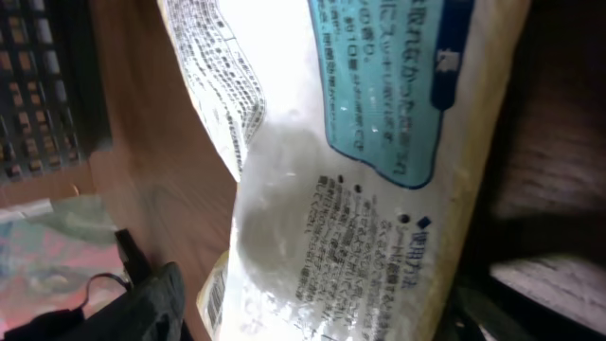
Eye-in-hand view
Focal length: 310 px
deeper object, the point at (235, 82) vs the point at (173, 224) ... The point at (173, 224)
closest to lens, the point at (575, 183) or the point at (178, 186) ... The point at (575, 183)
more distant: the point at (233, 187) or the point at (569, 307) ... The point at (233, 187)
camera range to the point at (157, 68) ... 24.7 cm
